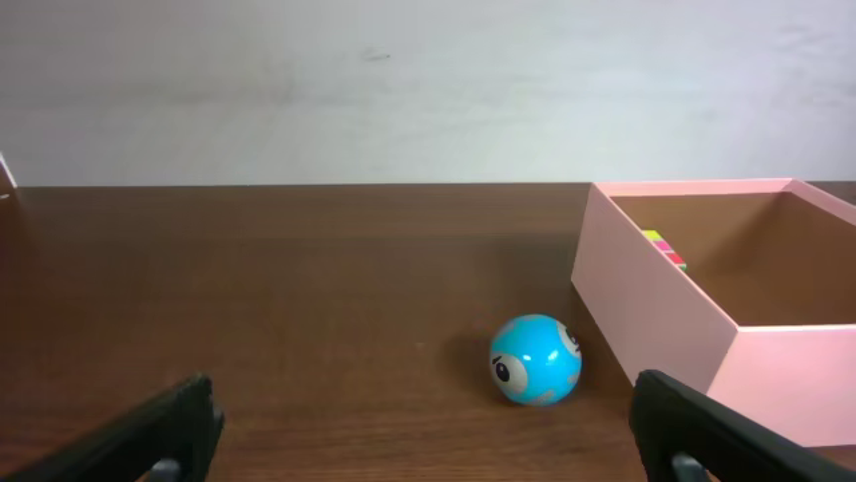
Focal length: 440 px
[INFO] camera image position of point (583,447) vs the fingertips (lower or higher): Lower
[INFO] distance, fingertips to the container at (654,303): 0.24 m
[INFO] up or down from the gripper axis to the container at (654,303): Down
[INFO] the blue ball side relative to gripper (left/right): Right
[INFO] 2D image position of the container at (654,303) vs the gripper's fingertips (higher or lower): Higher
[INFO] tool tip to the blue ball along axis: 0.14 m
